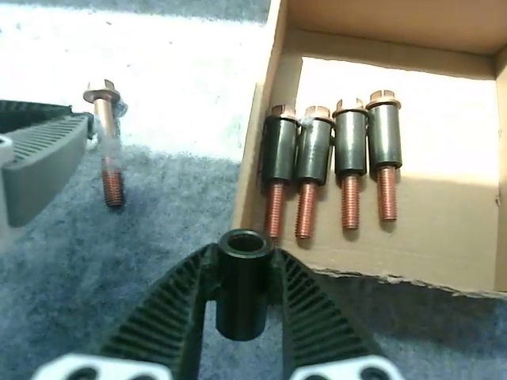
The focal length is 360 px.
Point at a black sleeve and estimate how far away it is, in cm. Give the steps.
Pixel: (242, 285)
Edges: (242, 341), (247, 229)
Apparent size = √((247 - 242)² + (341 - 229)²) = 112 px
Real size ≈ 3.6 cm
Depth = focal length · real size / apparent size = 360 · 3.6 / 112 = 11.6 cm
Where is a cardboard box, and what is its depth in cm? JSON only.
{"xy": [261, 119], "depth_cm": 18.0}
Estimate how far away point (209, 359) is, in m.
0.18
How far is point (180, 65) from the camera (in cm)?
22.7
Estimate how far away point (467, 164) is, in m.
0.21
